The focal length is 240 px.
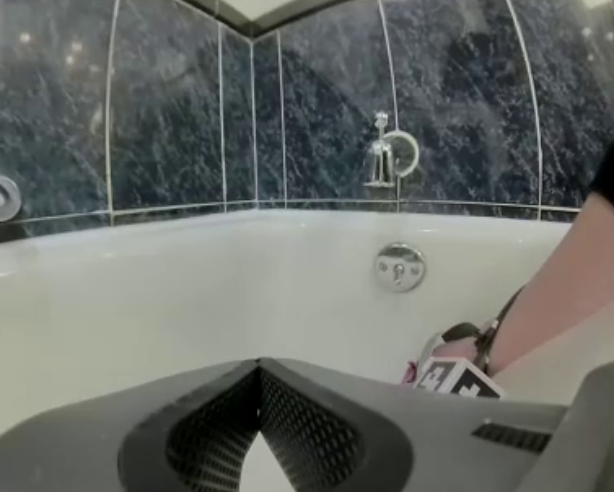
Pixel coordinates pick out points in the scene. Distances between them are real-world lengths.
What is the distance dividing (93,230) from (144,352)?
0.584 ft

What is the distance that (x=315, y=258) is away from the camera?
0.463 m

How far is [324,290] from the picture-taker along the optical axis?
0.459 metres

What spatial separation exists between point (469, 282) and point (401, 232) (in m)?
0.133

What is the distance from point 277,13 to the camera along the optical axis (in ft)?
1.406

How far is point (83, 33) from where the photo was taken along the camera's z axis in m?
0.172

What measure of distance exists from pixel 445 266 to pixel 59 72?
0.609m

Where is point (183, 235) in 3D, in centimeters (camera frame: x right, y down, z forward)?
(-18.2, -1.5, 33.1)

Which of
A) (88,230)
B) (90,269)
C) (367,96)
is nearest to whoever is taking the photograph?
(90,269)

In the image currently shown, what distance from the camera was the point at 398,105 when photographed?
1.269 feet

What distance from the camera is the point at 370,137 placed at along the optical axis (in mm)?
421

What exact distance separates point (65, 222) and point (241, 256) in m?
0.274

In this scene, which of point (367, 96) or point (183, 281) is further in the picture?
point (367, 96)

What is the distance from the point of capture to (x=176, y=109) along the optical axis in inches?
13.31

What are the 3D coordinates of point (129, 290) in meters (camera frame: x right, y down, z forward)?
(-0.216, 0.059, 0.250)

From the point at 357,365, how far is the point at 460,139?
16.76 inches

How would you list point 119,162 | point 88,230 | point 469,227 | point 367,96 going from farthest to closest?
point 367,96, point 469,227, point 119,162, point 88,230

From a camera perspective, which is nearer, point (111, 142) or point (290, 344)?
point (111, 142)

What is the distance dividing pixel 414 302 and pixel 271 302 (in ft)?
0.824

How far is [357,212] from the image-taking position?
0.460 meters

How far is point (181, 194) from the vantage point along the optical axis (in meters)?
0.374

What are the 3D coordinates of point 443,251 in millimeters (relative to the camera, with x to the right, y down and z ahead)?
(215, 10, 375)

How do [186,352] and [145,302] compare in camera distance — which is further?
[186,352]
